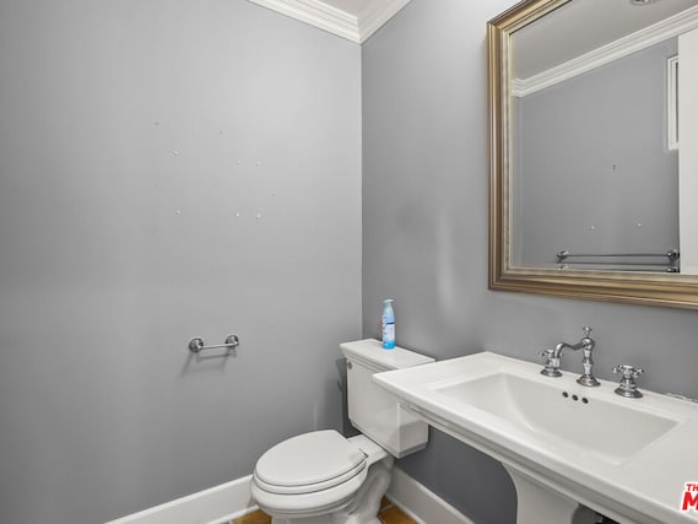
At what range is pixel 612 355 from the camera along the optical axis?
3.36ft

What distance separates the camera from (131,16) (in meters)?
1.45

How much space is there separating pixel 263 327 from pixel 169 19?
55.4 inches

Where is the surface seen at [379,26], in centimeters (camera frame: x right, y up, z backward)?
(16, 123, -187)

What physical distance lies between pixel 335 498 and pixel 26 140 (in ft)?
5.55

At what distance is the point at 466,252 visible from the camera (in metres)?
1.44

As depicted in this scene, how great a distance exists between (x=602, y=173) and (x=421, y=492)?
1455mm

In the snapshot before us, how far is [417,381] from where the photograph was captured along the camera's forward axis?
3.50 ft

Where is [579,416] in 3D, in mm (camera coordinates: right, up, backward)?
(618, -414, -968)

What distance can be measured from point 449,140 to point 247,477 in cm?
179

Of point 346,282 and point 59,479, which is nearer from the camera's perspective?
point 59,479

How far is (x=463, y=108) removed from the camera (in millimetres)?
1440

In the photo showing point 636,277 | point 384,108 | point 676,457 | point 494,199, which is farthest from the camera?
point 384,108

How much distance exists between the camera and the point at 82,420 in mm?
1374

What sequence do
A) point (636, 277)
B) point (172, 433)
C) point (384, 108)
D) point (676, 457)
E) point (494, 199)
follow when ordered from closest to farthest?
point (676, 457), point (636, 277), point (494, 199), point (172, 433), point (384, 108)

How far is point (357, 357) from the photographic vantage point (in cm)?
169

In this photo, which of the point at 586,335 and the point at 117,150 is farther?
the point at 117,150

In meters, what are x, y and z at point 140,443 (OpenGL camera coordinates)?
(-0.86, -0.75, -1.48)

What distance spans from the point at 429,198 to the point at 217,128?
1006 mm

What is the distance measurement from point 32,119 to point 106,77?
30cm

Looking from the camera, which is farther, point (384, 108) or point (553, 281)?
point (384, 108)

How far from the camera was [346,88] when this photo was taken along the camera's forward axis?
199 cm

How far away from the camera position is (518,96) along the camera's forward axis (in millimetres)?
1269
